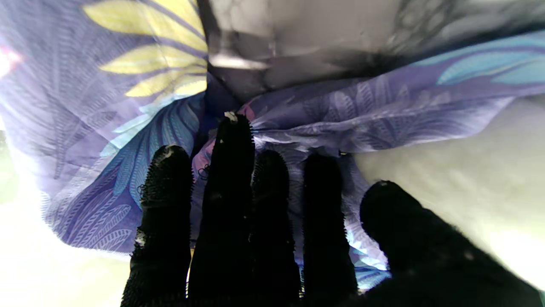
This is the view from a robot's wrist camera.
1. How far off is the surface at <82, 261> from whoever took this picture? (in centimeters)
The distance between the lens and the surface at <82, 261> is 51.5cm.
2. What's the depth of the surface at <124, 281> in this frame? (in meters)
Measured from the camera, the surface at <124, 281> is 0.527m away.
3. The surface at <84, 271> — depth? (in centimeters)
The surface at <84, 271> sits 51.4cm from the camera.
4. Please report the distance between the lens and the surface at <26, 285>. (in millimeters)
In this image, the depth of the surface at <26, 285> is roughly 483mm.
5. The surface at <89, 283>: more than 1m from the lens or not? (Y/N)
N
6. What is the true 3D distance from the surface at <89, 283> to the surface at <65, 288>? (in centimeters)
The distance separating the surface at <89, 283> and the surface at <65, 288> is roughly 4.6cm.
